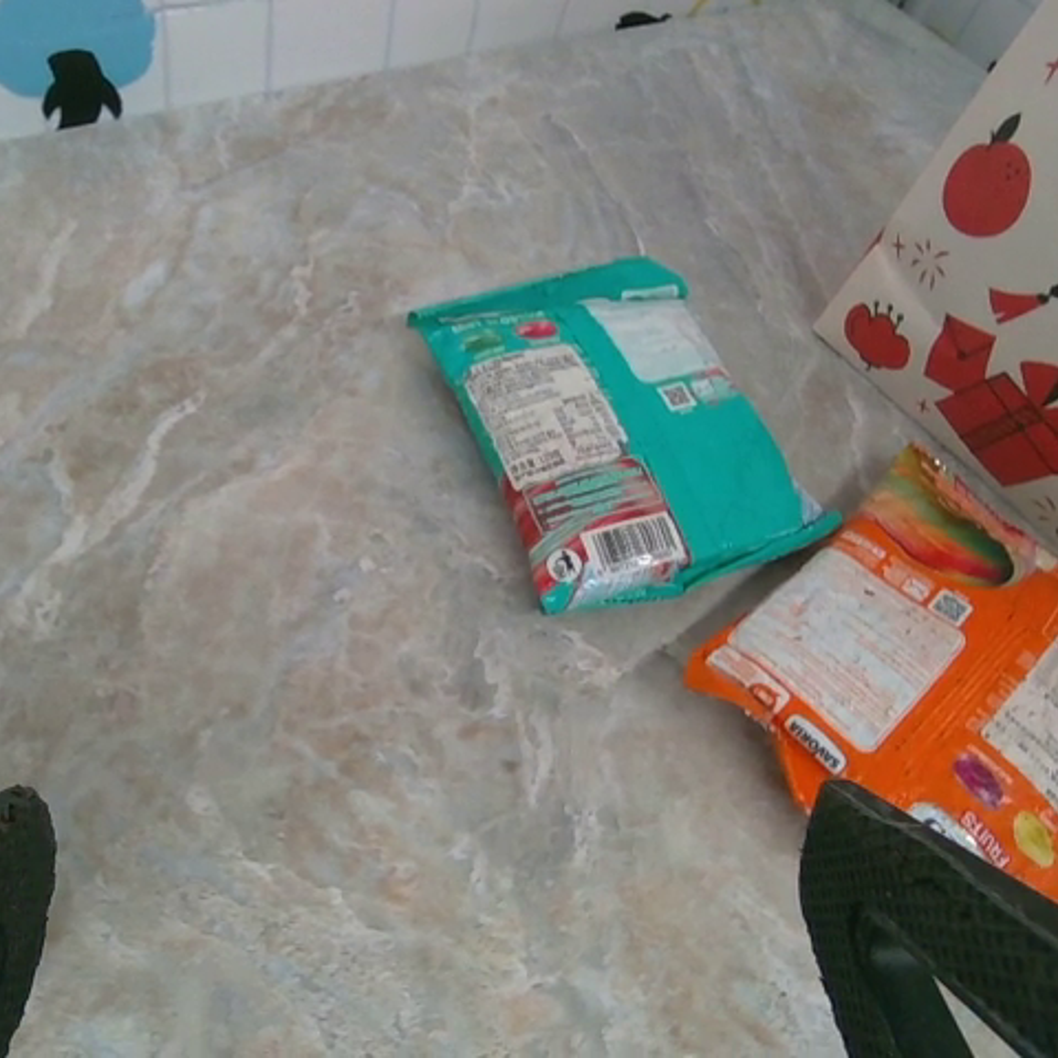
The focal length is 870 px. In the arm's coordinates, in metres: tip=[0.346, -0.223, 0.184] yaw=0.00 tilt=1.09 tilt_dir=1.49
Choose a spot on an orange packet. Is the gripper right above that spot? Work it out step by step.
Orange packet: pixel (935, 662)
Going straight down, the gripper lands at: (334, 1005)
Error right in the picture: about 0.198 m
Error up in the picture: about 0.102 m
Picture right, in the arm's axes = (cos(yaw), sin(yaw)) = (cos(0.00), sin(0.00)) = (1.000, 0.000)
Picture up, in the arm's axes = (-sin(yaw), cos(yaw)) = (0.000, 1.000)
Move = error right * picture right + error up * picture up = 0.198 * (1.000, 0.000) + 0.102 * (0.000, 1.000) = (0.198, 0.102) m
Goal = tip + move = (0.346, -0.223) + (0.198, 0.102) = (0.544, -0.121) m
Distance to move = sqrt(0.198^2 + 0.102^2) = 0.223 m
Lined up (within 0.02 m)? 0.223 >= 0.02, so no
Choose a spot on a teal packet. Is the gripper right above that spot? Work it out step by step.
Teal packet: pixel (646, 483)
Going straight down, the gripper lands at: (334, 1005)
Error right in the picture: about 0.105 m
Error up in the picture: about 0.169 m
Picture right, in the arm's axes = (cos(yaw), sin(yaw)) = (cos(0.00), sin(0.00)) = (1.000, 0.000)
Picture up, in the arm's axes = (-sin(yaw), cos(yaw)) = (0.000, 1.000)
Move = error right * picture right + error up * picture up = 0.105 * (1.000, 0.000) + 0.169 * (0.000, 1.000) = (0.105, 0.169) m
Goal = tip + move = (0.346, -0.223) + (0.105, 0.169) = (0.451, -0.054) m
Distance to move = sqrt(0.105^2 + 0.169^2) = 0.199 m
Lined up (within 0.02 m)? 0.199 >= 0.02, so no
